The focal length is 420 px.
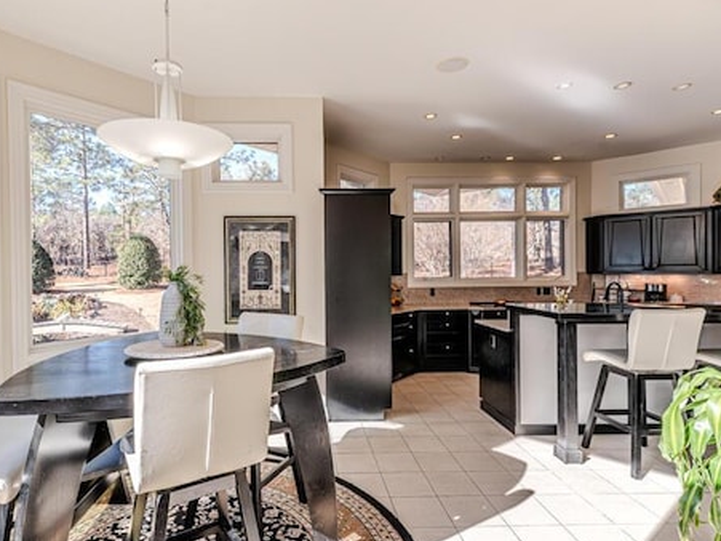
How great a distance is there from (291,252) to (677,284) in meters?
5.15

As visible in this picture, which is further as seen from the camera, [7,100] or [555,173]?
[555,173]

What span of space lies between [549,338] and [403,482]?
5.36ft

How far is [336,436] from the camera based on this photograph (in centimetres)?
340

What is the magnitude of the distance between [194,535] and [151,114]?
3.03 meters

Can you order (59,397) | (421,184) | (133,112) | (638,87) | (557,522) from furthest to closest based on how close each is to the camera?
(421,184)
(638,87)
(133,112)
(557,522)
(59,397)

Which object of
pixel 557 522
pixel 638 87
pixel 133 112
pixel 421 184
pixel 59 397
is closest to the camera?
pixel 59 397

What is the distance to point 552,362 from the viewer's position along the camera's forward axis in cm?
348

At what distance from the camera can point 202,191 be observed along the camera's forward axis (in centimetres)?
354

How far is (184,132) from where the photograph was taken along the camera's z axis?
168cm

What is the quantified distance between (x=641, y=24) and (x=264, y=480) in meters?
3.43

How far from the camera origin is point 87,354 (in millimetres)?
1859

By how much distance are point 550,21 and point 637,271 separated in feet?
14.0

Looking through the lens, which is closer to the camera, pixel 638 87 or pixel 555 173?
pixel 638 87

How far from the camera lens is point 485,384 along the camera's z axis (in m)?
4.07

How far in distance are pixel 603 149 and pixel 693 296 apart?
2134 mm

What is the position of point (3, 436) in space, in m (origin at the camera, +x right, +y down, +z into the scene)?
(-1.33, 0.62, 1.43)

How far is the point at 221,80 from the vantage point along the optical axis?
329 centimetres

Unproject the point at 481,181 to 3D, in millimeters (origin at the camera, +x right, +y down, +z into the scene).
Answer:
(1670, -1254, 6276)

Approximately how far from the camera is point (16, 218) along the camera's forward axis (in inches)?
97.2

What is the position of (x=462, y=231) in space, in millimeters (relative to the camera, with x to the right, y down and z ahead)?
(1400, -552, 6238)

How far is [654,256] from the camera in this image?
229 inches

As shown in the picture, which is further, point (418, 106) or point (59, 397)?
point (418, 106)
